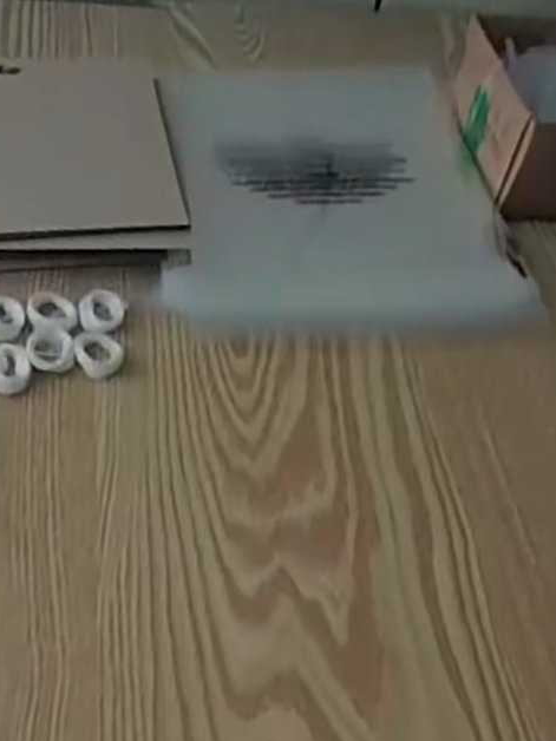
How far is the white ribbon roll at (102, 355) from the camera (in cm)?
45.0
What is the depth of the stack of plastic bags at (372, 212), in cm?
55.3
